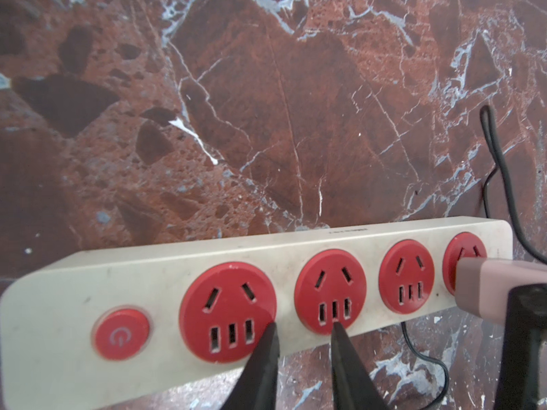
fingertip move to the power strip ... Left by 0.08 m; up by 0.03 m; back by 0.01 m.
